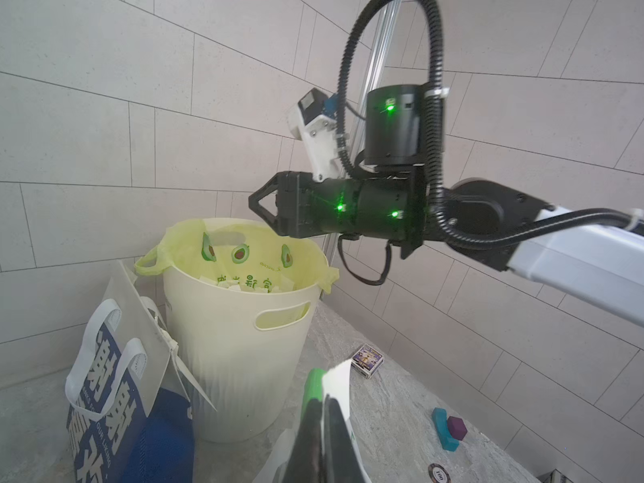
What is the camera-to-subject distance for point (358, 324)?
0.88 m

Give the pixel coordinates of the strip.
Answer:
[340,382]

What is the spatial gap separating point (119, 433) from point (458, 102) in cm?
80.5

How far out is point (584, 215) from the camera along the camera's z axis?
19.8cm

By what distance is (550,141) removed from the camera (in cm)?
52.0

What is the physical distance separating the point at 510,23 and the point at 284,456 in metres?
0.78

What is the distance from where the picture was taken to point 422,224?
24.7 centimetres

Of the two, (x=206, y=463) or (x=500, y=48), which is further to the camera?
(x=500, y=48)

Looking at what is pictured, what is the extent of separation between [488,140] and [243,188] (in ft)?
1.81

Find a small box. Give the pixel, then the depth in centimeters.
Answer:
(368, 360), 68.2 centimeters

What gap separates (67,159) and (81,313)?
0.26 metres

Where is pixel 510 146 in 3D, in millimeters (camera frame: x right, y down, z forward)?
(391, -182, 564)

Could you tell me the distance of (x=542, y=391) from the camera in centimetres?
55.3

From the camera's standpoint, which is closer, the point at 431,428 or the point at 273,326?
the point at 273,326

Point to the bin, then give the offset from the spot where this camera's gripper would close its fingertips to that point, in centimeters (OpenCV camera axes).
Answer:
[232, 354], offset (-12.2, 9.0, 26.7)

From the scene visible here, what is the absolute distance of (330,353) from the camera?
69.0 cm

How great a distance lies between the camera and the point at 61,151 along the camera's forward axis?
409 mm

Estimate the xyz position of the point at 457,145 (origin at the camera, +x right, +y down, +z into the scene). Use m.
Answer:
(0.315, -0.208, 0.634)

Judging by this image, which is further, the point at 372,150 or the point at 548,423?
the point at 548,423

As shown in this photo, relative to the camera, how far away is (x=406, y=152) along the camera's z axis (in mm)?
231
